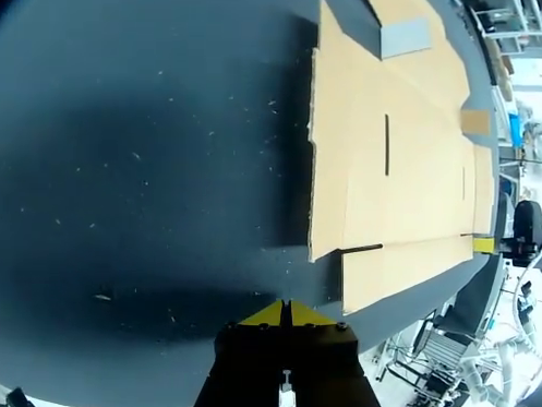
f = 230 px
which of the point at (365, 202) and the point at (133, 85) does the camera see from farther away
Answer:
the point at (365, 202)
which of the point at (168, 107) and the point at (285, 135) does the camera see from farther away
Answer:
the point at (285, 135)
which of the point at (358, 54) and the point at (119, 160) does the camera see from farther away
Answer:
the point at (358, 54)
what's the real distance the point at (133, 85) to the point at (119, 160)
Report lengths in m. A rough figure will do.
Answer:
0.03 m
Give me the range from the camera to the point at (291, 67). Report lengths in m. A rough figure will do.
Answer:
0.10 m
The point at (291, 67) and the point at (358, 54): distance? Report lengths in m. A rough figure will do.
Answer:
0.06 m
